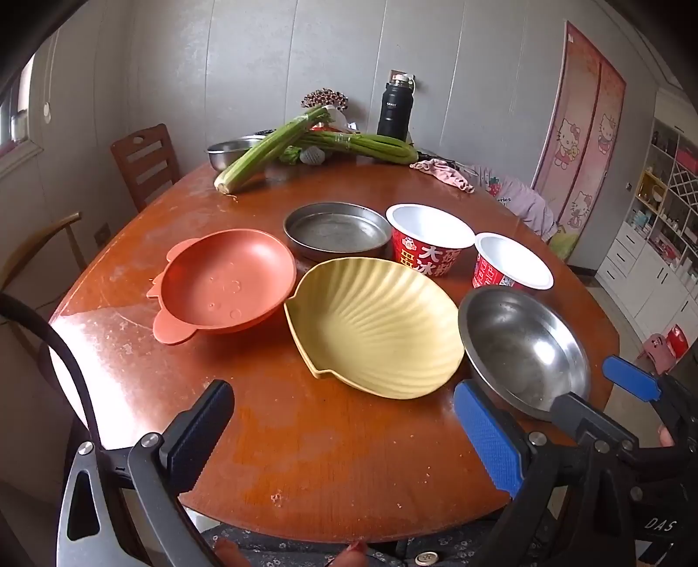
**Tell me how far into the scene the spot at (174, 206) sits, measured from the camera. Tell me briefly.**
The depth at the spot at (174, 206) is 0.401 m.

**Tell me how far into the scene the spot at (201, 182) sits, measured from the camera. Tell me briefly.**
The depth at the spot at (201, 182) is 0.495 m.

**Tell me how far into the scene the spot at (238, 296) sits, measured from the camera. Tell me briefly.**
The depth at the spot at (238, 296) is 0.240 m.

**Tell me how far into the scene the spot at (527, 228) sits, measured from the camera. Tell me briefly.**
The depth at the spot at (527, 228) is 0.503 m.

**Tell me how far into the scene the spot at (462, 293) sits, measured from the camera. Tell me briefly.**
The depth at the spot at (462, 293) is 0.284 m.

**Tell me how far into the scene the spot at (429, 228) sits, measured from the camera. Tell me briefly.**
The depth at the spot at (429, 228) is 0.339 m.

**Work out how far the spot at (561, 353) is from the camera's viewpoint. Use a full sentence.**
In this image, the depth of the spot at (561, 353) is roughly 0.198 m.

